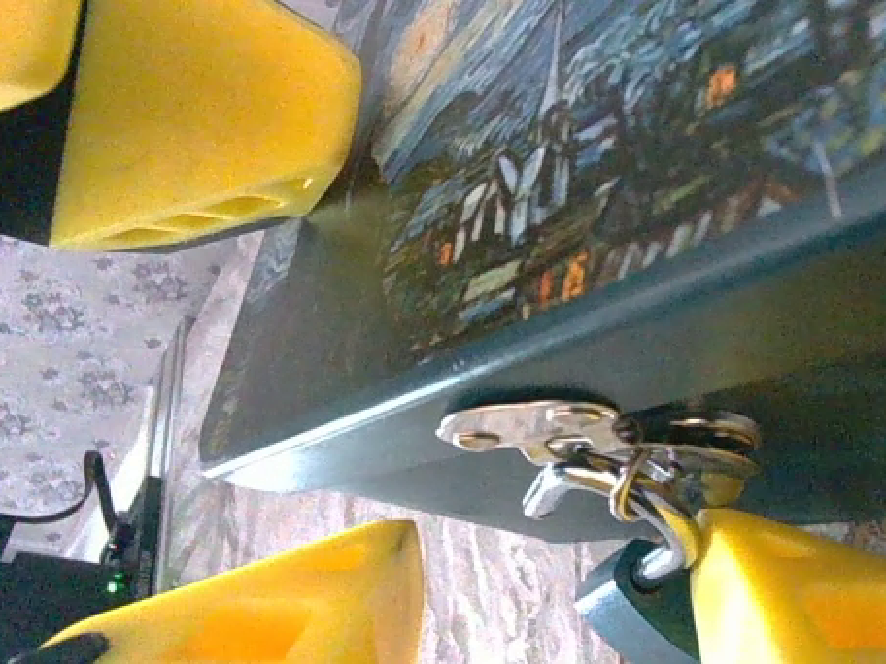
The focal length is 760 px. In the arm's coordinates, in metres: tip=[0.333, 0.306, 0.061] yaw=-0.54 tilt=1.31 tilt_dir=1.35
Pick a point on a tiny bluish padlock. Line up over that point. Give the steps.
Tiny bluish padlock: at (628, 610)
Spot straight below the gripper: (654, 580)
Offset right in the image ~ -0.007 m
Offset up in the image ~ -0.002 m
Image right, in the arm's axes = (cos(yaw), sin(yaw)) = (cos(-0.54), sin(-0.54)) = (0.858, -0.514)
Image up, in the arm's axes = (-sin(yaw), cos(yaw)) = (0.514, 0.858)
Move = offset right * image right + offset up * image up = -0.007 * (0.858, -0.514) + (-0.002) * (0.514, 0.858) = (-0.007, 0.002) m
New position = tip + move = (0.333, 0.306) + (-0.007, 0.002) = (0.326, 0.308) m
Length of the move = sqrt((-0.007)**2 + 0.002**2) = 0.007 m
Lined up to begin with (within 0.02 m)? 0.007 < 0.02, so yes
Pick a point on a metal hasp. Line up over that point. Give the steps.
Metal hasp: at (595, 445)
Spot straight below the gripper: (654, 580)
Offset right in the image ~ 0.020 m, after correcting for the viewing angle (in raw pixels, the point is left of the landing spot)
Offset up in the image ~ 0.002 m
Image right, in the arm's axes = (cos(yaw), sin(yaw)) = (cos(-0.54), sin(-0.54)) = (0.858, -0.514)
Image up, in the arm's axes = (-sin(yaw), cos(yaw)) = (0.514, 0.858)
Move = offset right * image right + offset up * image up = 0.020 * (0.858, -0.514) + 0.002 * (0.514, 0.858) = (0.018, -0.009) m
New position = tip + move = (0.333, 0.306) + (0.018, -0.009) = (0.351, 0.297) m
Length of the move = sqrt(0.018**2 + (-0.009)**2) = 0.02012 m
Lined up to begin with (within 0.02 m)? 0.02012 >= 0.02, so no
